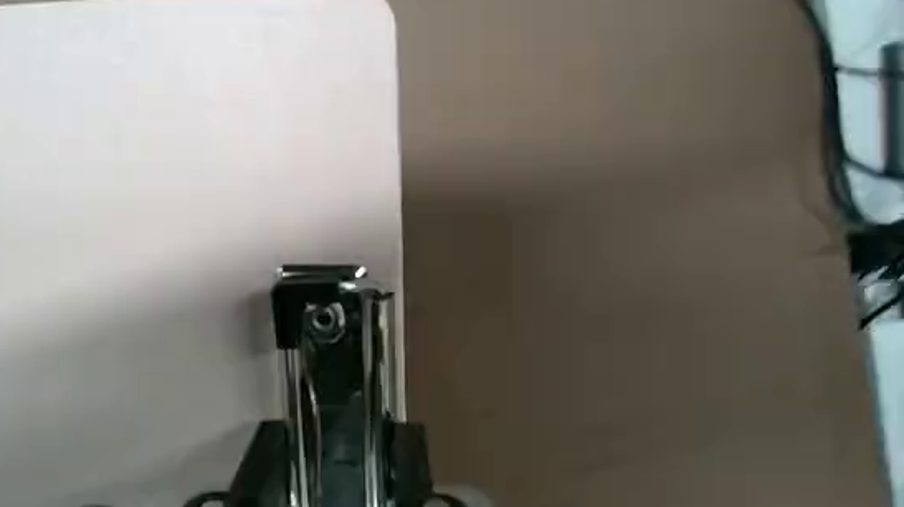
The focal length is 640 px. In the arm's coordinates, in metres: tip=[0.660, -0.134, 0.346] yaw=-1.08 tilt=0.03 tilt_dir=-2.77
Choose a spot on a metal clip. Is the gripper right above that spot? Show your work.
Metal clip: pixel (333, 423)
Where the gripper would land: (344, 456)
Error right in the image: about -0.002 m
Error up in the image: about 0.010 m
Image right, in the arm's axes = (cos(yaw), sin(yaw)) = (cos(-1.08), sin(-1.08)) = (0.471, -0.882)
Image up, in the arm's axes = (-sin(yaw), cos(yaw)) = (0.882, 0.471)
Move = error right * image right + error up * image up = -0.002 * (0.471, -0.882) + 0.010 * (0.882, 0.471) = (0.008, 0.006) m
New position = tip + move = (0.660, -0.134) + (0.008, 0.006) = (0.668, -0.128) m
Distance to move = sqrt(0.008^2 + 0.006^2) = 0.010 m
Lined up (within 0.02 m)? 0.010 < 0.02, so yes
